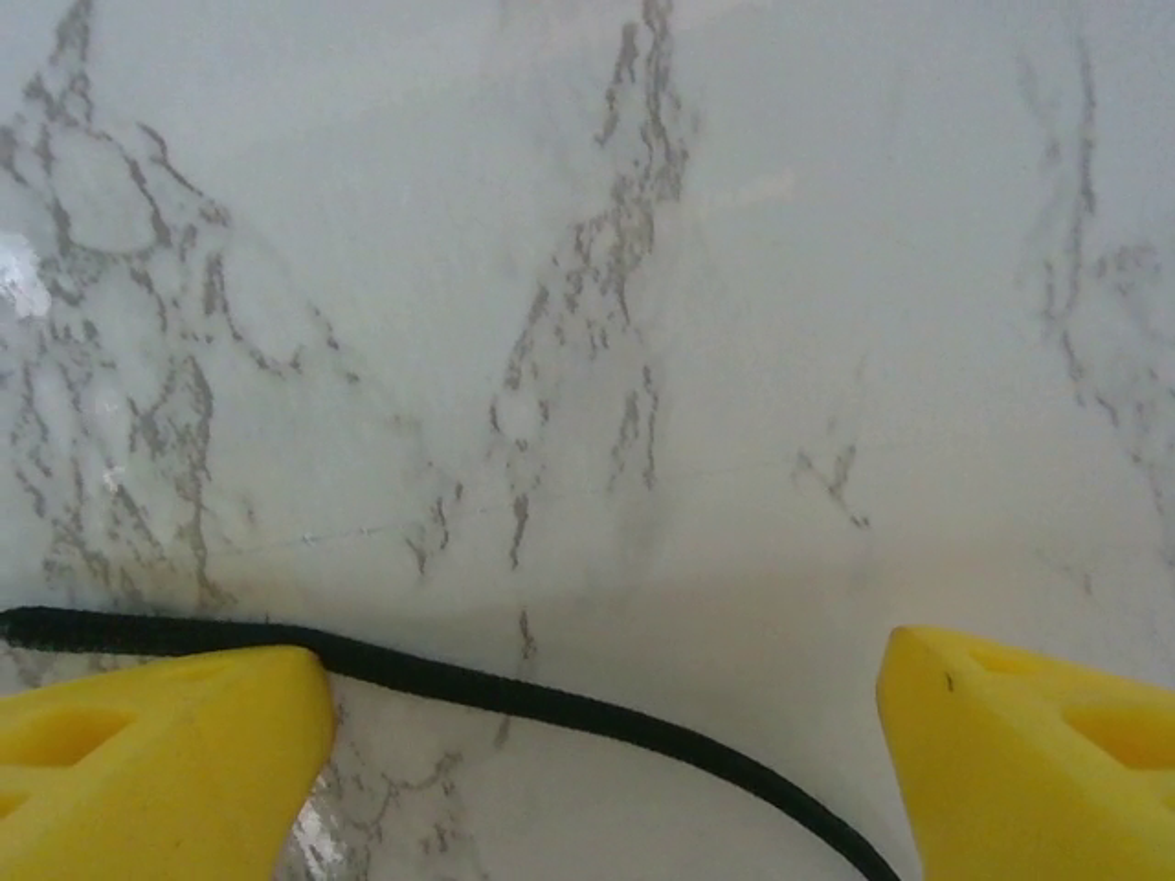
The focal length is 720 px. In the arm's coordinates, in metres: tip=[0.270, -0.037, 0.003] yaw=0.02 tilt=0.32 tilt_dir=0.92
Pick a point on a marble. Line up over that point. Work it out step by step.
Marble: at (637, 353)
Going straight down, the gripper lands at: (592, 661)
Gap right in the image: about 0.006 m
Gap up in the image: about 0.041 m
Image right, in the arm's axes = (cos(yaw), sin(yaw)) = (cos(0.02), sin(0.02)) = (1.000, 0.020)
Image up, in the arm's axes = (-sin(yaw), cos(yaw)) = (-0.020, 1.000)
Move = gap right * image right + gap up * image up = 0.006 * (1.000, 0.020) + 0.041 * (-0.020, 1.000) = (0.005, 0.041) m
Target = tip + move = (0.270, -0.037) + (0.005, 0.041) = (0.275, 0.004) m
Length of the move = sqrt(0.005^2 + 0.041^2) = 0.041 m
Lined up before moving (within 0.02 m)? 0.041 >= 0.02, so no
